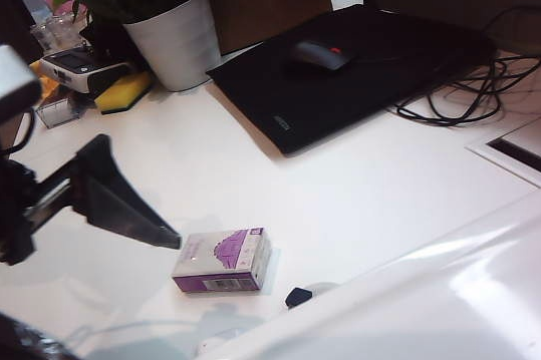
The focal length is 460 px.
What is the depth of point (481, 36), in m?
0.561
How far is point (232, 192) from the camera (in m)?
0.517
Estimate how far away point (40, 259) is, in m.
0.544
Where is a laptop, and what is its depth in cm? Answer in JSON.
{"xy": [353, 64], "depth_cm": 61.9}
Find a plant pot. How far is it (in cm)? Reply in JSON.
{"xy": [173, 33], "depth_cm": 78.0}
